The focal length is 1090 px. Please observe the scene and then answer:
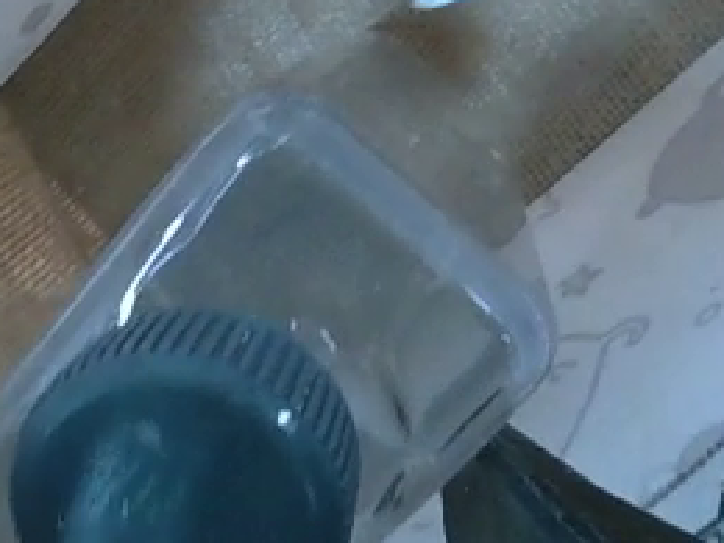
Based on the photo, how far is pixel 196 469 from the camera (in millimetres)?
107

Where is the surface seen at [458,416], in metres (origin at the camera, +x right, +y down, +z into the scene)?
(0.011, 0.017, 0.125)

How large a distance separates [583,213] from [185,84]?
104 mm

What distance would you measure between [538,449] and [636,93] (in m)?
0.159

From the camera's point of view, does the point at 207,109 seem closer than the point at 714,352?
No

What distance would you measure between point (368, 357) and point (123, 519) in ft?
0.108

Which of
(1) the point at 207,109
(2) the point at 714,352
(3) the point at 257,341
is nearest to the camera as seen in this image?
(3) the point at 257,341

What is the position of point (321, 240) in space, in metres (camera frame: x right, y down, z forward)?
(-0.005, -0.003, 0.122)

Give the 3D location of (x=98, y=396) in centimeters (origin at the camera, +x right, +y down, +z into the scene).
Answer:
(-2.7, 1.3, 10.8)

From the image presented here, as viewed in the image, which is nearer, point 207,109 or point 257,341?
point 257,341

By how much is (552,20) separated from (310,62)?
0.190ft

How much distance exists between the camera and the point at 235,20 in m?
0.268

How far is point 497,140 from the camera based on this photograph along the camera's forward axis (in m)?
0.271

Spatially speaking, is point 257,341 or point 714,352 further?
point 714,352

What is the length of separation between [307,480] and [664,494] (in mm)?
64

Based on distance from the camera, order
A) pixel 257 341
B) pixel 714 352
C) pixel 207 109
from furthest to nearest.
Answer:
pixel 207 109
pixel 714 352
pixel 257 341

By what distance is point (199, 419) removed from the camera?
0.349 ft

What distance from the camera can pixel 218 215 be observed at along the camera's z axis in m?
0.121

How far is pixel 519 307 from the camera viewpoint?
12.6cm

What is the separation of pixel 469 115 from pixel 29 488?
0.181m

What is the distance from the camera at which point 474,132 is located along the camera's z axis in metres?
0.271

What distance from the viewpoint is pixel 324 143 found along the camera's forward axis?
0.397 feet

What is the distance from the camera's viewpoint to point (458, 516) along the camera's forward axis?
0.142 m
